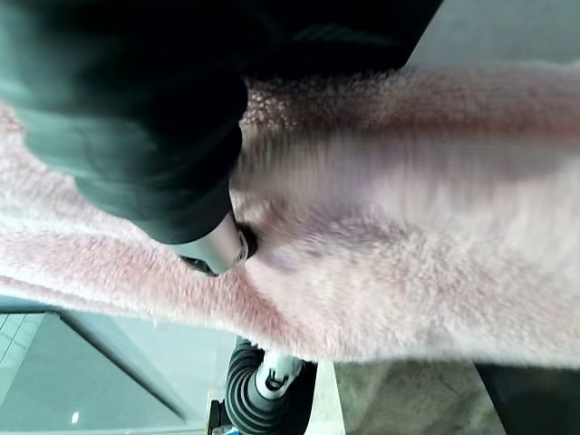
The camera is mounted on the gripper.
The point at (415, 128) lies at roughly 10.7 centimetres from the camera.
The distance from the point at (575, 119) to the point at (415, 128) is 5.2 centimetres.
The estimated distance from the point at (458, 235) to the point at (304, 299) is 7.2 centimetres.
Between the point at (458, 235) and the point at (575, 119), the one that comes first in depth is the point at (575, 119).
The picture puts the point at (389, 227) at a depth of 11.9 centimetres.
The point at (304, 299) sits 12.7 centimetres from the camera.
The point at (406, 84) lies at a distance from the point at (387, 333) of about 10.4 centimetres.
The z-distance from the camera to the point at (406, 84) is 10.4 centimetres.
